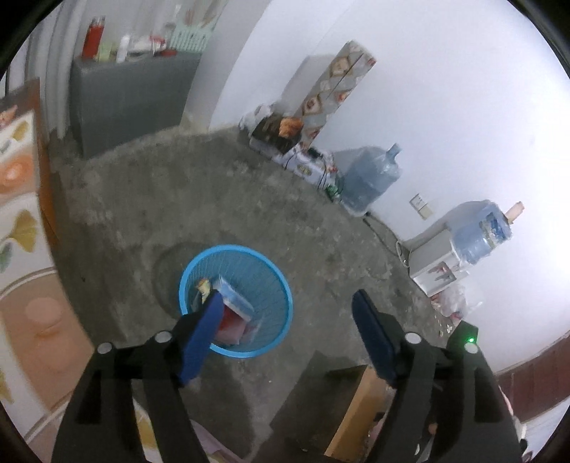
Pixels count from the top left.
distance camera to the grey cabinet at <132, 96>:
22.4 inches
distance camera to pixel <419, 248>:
53.6 inches
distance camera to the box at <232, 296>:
21.1 inches
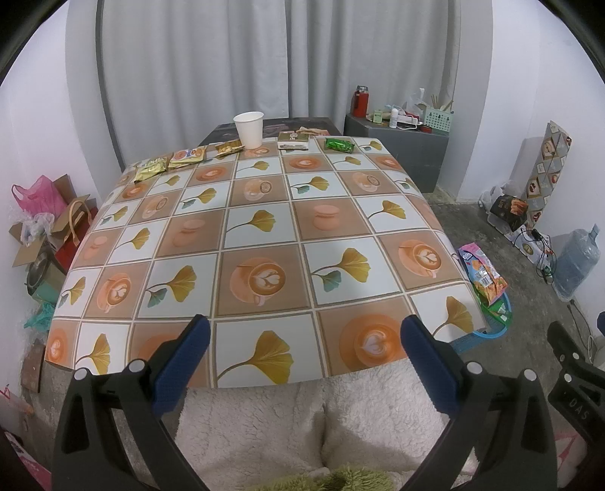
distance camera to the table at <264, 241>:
11.8 inches
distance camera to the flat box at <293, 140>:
20.3 inches
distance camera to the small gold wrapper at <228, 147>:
20.1 inches
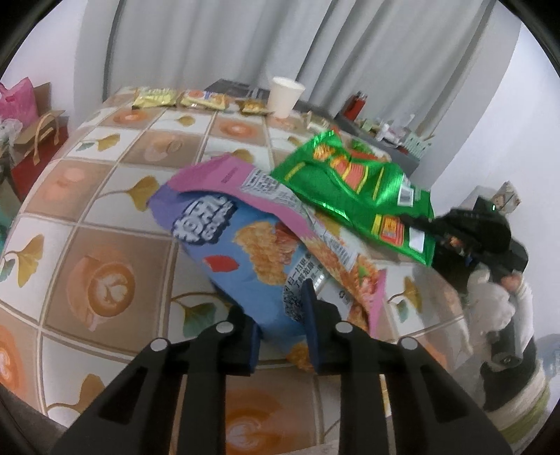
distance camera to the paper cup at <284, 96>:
15.0 inches
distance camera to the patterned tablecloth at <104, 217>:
5.6 inches
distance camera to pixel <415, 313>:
8.1 inches
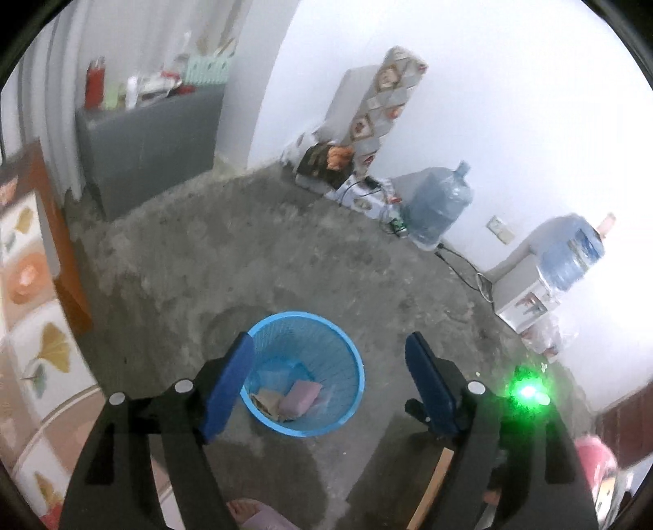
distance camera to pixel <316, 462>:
19.0 inches
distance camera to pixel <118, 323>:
20.0 inches
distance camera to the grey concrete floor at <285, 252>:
35.0 inches
